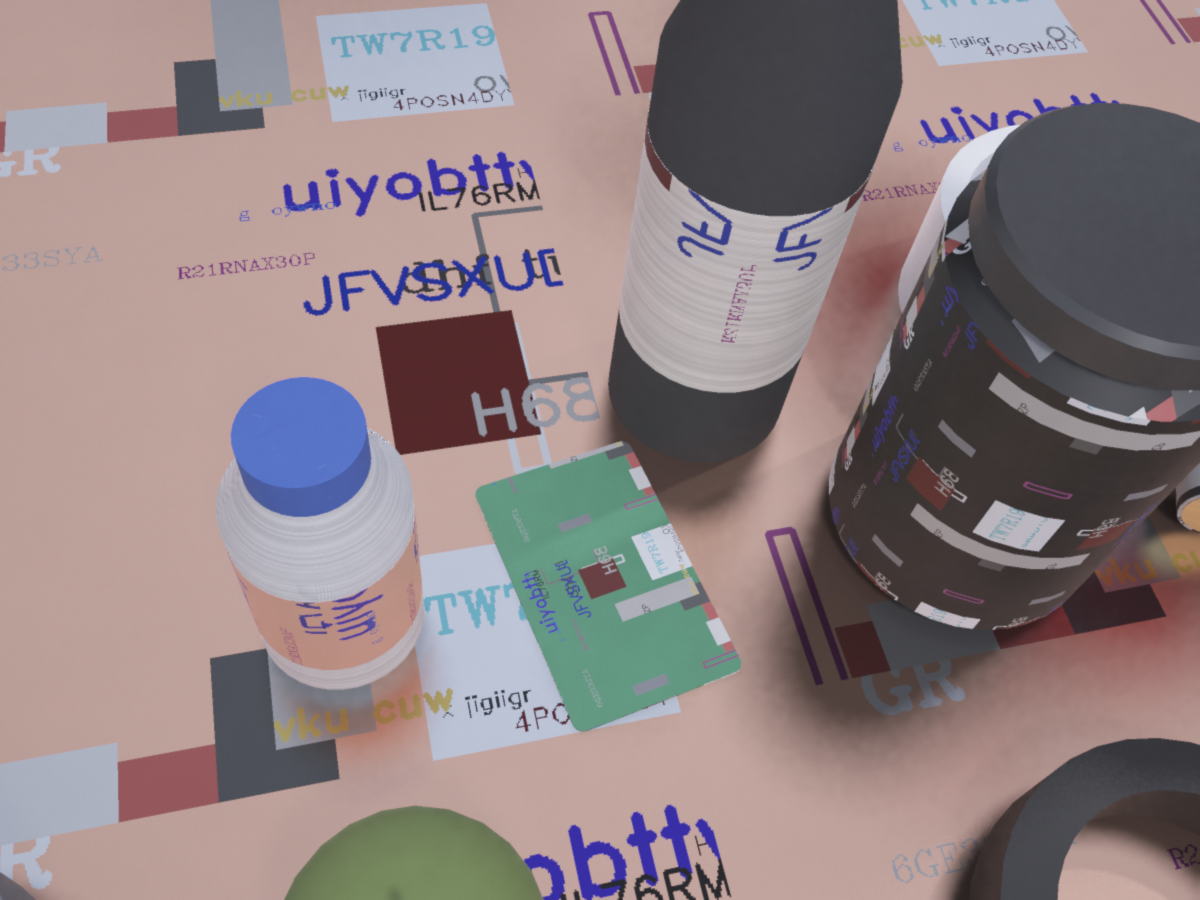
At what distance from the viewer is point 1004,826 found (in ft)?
1.04

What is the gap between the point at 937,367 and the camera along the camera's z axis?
29.1 cm

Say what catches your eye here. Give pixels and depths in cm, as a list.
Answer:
- jar (1035, 373): 26.4 cm
- card (605, 585): 35.9 cm

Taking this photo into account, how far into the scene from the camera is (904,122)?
1.589 ft

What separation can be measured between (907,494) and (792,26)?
0.13 metres

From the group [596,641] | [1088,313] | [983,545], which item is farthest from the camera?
[596,641]

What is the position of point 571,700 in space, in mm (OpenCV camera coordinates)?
(-8, 72, 338)

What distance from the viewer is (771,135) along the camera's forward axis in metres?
0.27

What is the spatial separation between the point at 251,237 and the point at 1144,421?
0.30 metres

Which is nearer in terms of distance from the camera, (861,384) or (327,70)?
(861,384)

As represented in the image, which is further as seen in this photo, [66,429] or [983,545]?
[66,429]

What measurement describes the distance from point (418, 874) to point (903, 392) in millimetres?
170

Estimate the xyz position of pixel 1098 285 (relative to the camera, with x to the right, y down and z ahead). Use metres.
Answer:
(0.107, -0.035, 0.254)

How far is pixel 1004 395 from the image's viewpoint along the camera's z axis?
0.900ft

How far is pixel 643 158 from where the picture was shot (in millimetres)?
311

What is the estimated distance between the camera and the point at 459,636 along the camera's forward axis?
347 mm

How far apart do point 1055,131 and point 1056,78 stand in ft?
0.85

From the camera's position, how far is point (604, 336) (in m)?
0.41
